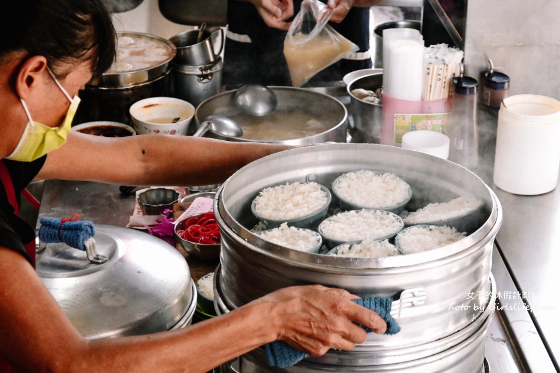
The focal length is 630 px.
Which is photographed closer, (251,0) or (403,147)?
(403,147)

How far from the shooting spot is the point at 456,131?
2.63 m

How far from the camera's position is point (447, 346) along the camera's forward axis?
142cm

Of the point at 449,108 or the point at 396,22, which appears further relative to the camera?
the point at 396,22

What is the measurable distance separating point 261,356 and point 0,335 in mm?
568

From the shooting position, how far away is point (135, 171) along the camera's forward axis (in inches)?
85.6

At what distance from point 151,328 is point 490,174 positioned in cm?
172

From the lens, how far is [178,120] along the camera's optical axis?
3192 mm

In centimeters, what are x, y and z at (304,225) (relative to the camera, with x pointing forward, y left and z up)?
(178, -7, -11)

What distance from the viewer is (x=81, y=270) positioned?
1724mm

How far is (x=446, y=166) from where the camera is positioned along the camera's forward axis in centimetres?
179

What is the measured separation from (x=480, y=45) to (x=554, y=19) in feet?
1.04

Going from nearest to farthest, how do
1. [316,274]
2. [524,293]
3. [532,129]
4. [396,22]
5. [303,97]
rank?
1. [316,274]
2. [524,293]
3. [532,129]
4. [303,97]
5. [396,22]

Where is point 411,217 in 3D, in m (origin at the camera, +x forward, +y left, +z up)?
(1.80, -0.37, -0.09)

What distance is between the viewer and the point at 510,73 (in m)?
2.78

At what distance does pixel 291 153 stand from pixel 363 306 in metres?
0.67

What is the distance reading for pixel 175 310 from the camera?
175cm

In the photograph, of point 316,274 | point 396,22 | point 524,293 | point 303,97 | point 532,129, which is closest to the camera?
point 316,274

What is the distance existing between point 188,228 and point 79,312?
2.64 ft

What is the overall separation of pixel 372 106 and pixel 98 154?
126cm

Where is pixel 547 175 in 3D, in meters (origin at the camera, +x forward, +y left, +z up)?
(2.56, -1.09, 0.05)

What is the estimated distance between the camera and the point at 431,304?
135 centimetres

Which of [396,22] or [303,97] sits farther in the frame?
[396,22]
